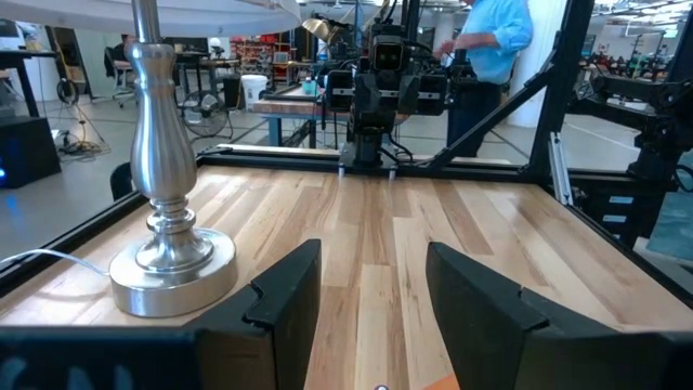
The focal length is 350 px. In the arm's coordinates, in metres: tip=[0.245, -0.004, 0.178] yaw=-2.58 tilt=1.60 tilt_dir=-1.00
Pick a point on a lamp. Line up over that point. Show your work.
Lamp: pixel (174, 272)
Spot straight below the gripper: below the image
Offset right in the image ≈ -0.186 m
Offset up in the image ≈ 0.216 m
Image right, in the arm's axes = (cos(yaw), sin(yaw)) = (cos(-2.58), sin(-2.58)) = (-0.846, -0.533)
Image up, in the arm's axes = (-sin(yaw), cos(yaw)) = (0.533, -0.846)
Move = offset right · image right + offset up · image up = -0.186 · (-0.846, -0.533) + 0.216 · (0.533, -0.846) = (0.272, -0.084) m
Target = tip + move = (0.245, -0.004) + (0.272, -0.084) = (0.517, -0.088) m
Length of the move = √(0.272² + (-0.084)²) = 0.285 m
Lined up before the move (within 0.02 m)? 0.285 ≥ 0.02, so no
